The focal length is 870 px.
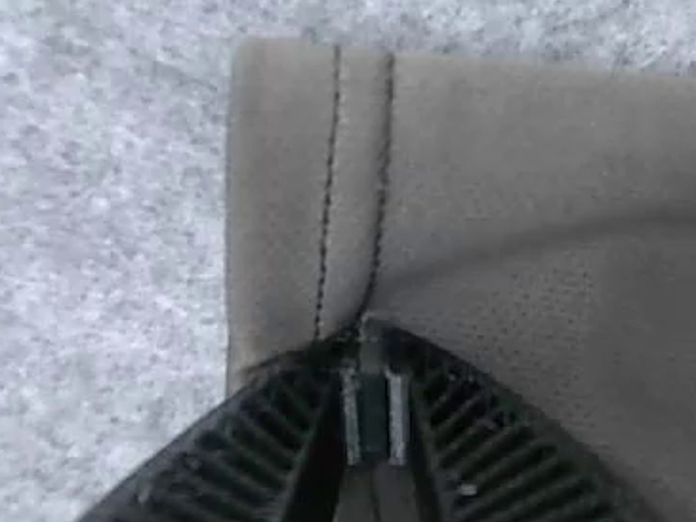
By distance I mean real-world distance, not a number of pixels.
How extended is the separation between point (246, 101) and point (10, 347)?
0.05 metres

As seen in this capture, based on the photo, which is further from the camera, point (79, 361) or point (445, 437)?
point (79, 361)

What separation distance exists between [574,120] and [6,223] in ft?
0.26

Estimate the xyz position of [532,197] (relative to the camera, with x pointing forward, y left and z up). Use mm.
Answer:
(116, -25, 9)

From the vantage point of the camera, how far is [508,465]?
93 millimetres

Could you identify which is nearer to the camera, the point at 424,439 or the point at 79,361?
the point at 424,439

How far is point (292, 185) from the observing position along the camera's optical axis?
0.12m

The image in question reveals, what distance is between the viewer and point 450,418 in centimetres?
10.1

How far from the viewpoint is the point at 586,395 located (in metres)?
0.12

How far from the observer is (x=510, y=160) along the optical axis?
0.12m

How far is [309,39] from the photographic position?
0.382 ft

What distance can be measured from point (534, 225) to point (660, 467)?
39mm

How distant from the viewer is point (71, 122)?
0.12m

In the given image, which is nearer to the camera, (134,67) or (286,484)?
(286,484)

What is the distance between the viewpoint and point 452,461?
9.5 centimetres

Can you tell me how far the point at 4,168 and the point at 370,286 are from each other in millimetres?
53

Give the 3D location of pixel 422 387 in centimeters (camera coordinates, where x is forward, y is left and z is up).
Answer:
(10.8, -0.9, -1.6)

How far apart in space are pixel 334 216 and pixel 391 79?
0.02 metres

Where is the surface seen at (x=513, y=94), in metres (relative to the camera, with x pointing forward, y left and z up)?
(0.114, -0.022, 0.022)

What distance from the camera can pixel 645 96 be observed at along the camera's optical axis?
0.11 metres
